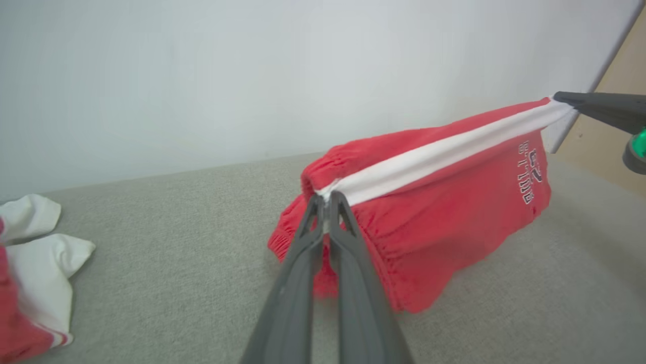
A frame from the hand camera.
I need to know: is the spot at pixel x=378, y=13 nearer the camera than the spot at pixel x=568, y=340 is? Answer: nope
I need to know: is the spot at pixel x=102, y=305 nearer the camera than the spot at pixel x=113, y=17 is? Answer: yep
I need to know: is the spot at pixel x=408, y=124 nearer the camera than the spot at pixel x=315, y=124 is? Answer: nope
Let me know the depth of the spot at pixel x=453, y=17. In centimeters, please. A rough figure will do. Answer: 55
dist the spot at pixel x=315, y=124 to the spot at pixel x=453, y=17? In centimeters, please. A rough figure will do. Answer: 40
